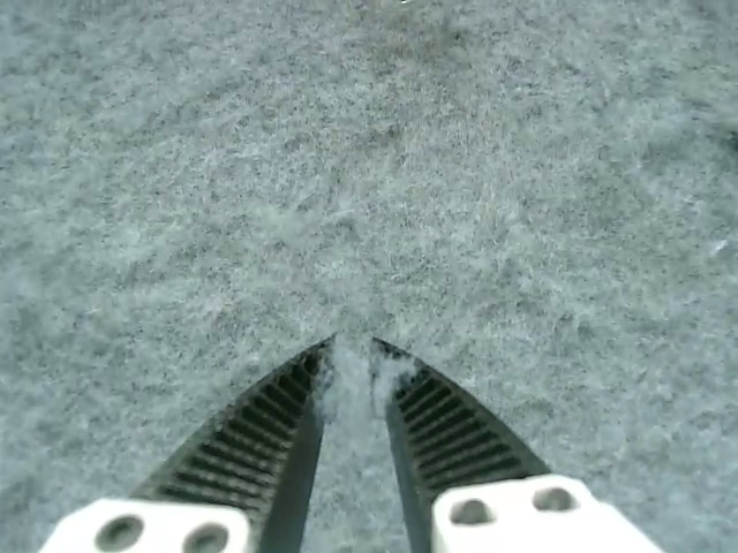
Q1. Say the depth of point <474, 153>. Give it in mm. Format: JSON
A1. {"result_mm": 189}

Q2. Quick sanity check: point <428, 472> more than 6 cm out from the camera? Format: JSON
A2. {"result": true}

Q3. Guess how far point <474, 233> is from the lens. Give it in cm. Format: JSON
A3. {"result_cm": 17.9}

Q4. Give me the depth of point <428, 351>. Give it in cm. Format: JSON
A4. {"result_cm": 16.5}

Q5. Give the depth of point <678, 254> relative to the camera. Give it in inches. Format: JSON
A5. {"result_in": 7.1}

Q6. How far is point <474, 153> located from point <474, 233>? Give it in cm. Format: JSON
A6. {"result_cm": 3.1}

